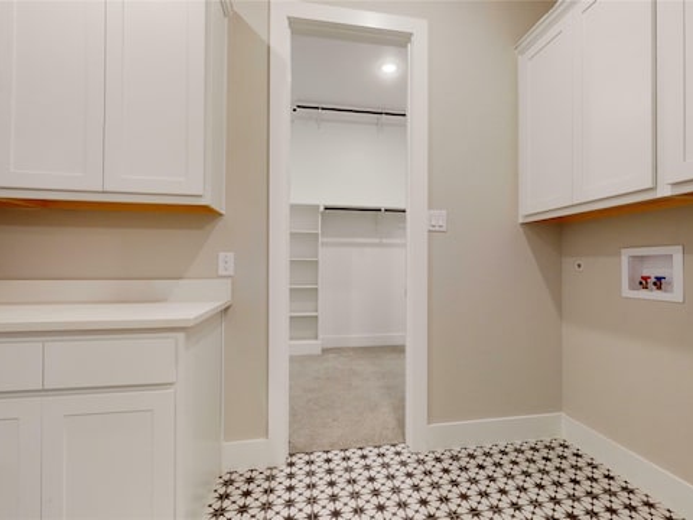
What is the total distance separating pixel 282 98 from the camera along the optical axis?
77.4 inches

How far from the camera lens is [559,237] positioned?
218 centimetres

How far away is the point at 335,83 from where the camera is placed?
3803 mm

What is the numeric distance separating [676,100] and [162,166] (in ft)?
6.23

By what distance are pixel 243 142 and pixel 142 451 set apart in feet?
4.55

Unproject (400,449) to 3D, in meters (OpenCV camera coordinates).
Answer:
(0.29, 1.01, 2.06)

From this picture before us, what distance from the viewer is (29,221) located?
1.77 m

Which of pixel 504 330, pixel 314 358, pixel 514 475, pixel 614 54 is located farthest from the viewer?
pixel 314 358

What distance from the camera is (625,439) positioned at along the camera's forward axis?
1750 mm

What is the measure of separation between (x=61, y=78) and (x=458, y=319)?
2063 millimetres

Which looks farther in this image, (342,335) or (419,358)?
(342,335)

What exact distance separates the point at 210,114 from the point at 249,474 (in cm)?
165

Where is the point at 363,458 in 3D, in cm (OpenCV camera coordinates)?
(9, 102, 198)

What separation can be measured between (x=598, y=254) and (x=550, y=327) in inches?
19.7

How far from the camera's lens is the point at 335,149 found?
179 inches

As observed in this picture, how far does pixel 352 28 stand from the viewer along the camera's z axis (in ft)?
6.65

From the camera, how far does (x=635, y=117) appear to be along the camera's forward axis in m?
1.41

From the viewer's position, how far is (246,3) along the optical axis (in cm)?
196

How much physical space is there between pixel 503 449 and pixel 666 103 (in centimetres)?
174

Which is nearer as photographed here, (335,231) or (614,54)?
(614,54)

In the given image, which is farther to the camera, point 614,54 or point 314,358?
point 314,358

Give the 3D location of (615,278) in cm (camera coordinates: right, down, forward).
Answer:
(130, 9, 181)

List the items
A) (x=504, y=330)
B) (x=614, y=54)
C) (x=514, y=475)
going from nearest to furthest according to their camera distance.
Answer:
(x=614, y=54) < (x=514, y=475) < (x=504, y=330)
